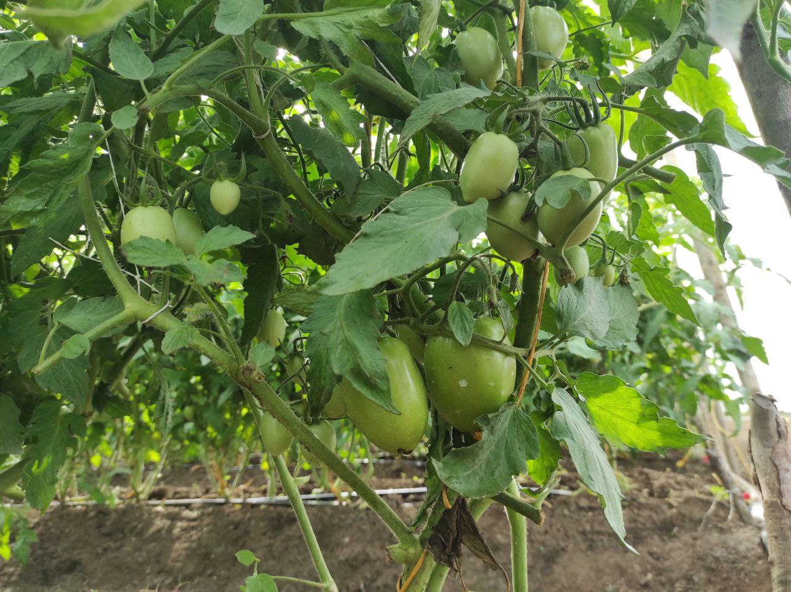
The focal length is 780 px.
How long is the tomato leaf at (403,239) from one end to the other?
(A) 0.100 m
(B) 0.204 m
(A) 0.100 m
For the green tomato at (469,375), is its width over 0.08 m?
(A) No
(B) Yes
(A) No
how far away is the green tomato at (469,375) from the camera in this shot
(A) 0.513 m
(B) 0.980 m
(A) 0.513 m
How far back from the lens is the tomato stalk at (617,182)?
(A) 0.180 m
(B) 0.450 m
(C) 0.284 m
(B) 0.450 m
